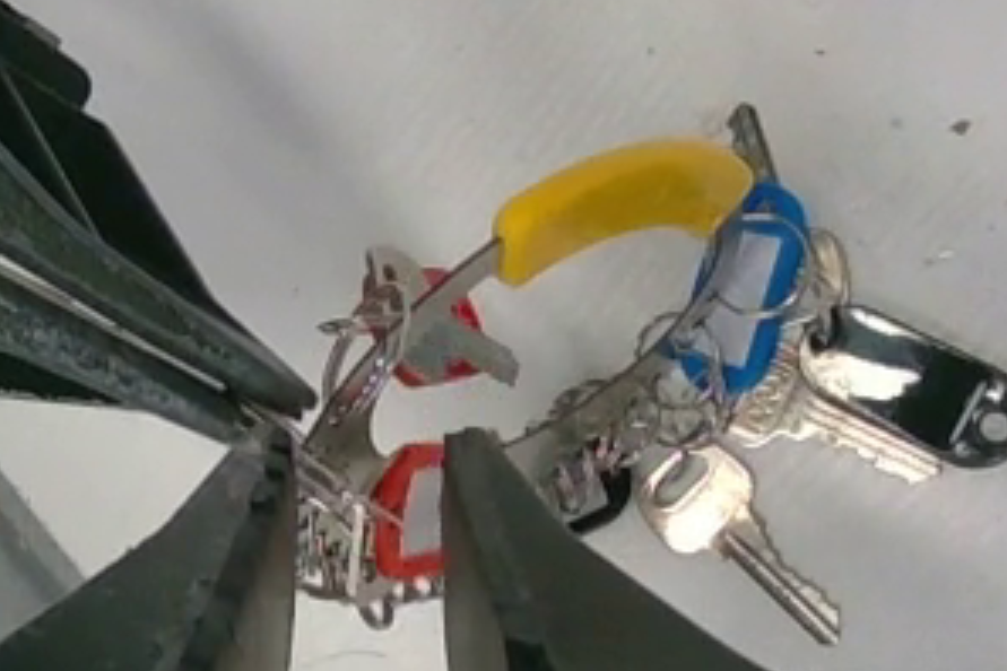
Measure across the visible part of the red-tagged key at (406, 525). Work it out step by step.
True size ≈ 2.1 cm
Edges: (406, 449), (406, 581)
Size in pixels = 581 - 449 = 132 px
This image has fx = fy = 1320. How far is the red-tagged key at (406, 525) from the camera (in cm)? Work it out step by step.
Depth = focal length · true size / size in pixels = 1320 · 2.1 / 132 = 21.0 cm
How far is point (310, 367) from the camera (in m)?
0.35
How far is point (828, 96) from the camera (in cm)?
29.7
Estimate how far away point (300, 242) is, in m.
0.36
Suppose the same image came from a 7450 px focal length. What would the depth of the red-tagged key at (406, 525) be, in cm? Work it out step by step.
Depth = focal length · true size / size in pixels = 7450 · 2.1 / 132 = 118.5 cm
